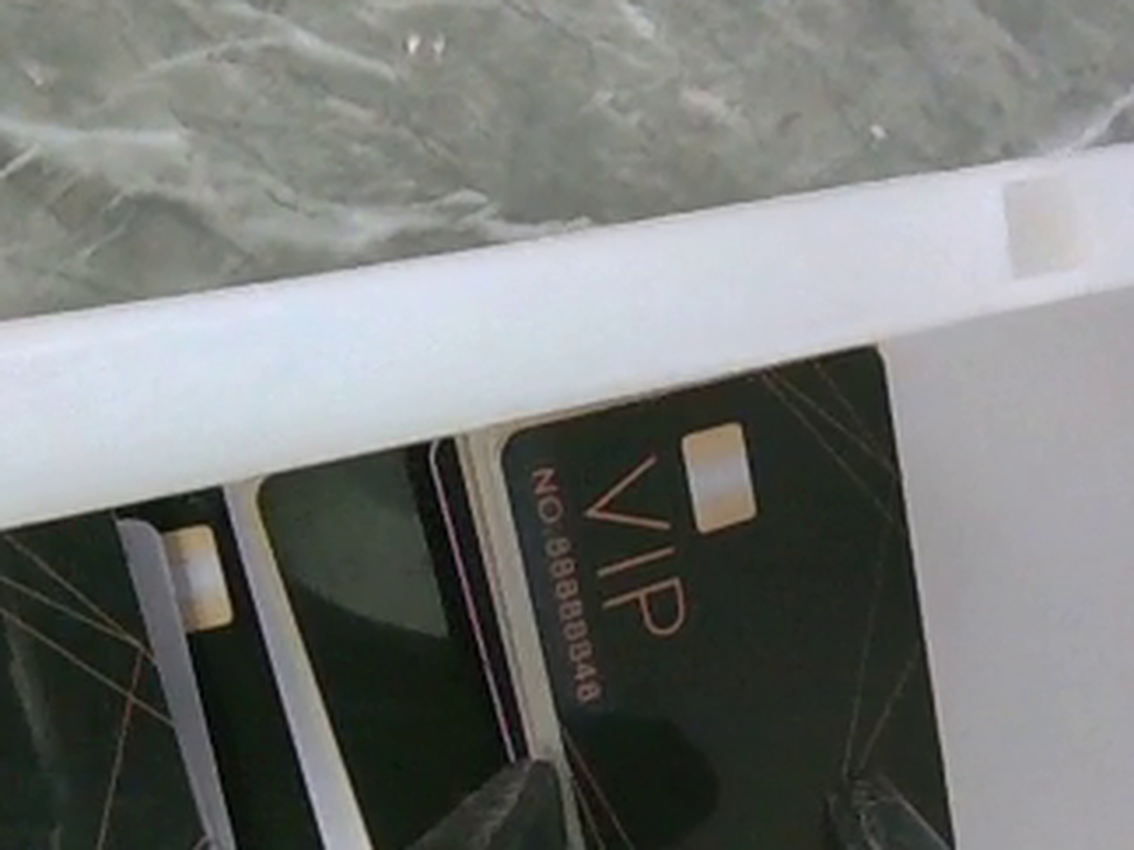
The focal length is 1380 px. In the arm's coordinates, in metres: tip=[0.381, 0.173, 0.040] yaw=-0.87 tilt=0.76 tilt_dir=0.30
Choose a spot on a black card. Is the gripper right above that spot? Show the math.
Black card: at (715, 561)
Going straight down, the gripper lands at: (707, 768)
Offset right in the image ~ 0.001 m
Offset up in the image ~ 0.023 m
Image right, in the arm's axes = (cos(yaw), sin(yaw)) = (cos(-0.87), sin(-0.87)) = (0.645, -0.764)
Image up, in the arm's axes = (-sin(yaw), cos(yaw)) = (0.764, 0.645)
Move = offset right * image right + offset up * image up = 0.001 * (0.645, -0.764) + 0.023 * (0.764, 0.645) = (0.018, 0.014) m
Goal = tip + move = (0.381, 0.173) + (0.018, 0.014) = (0.399, 0.187) m
Length of the move = sqrt(0.018**2 + 0.014**2) = 0.023 m
Lined up (within 0.02 m)? 0.023 >= 0.02, so no
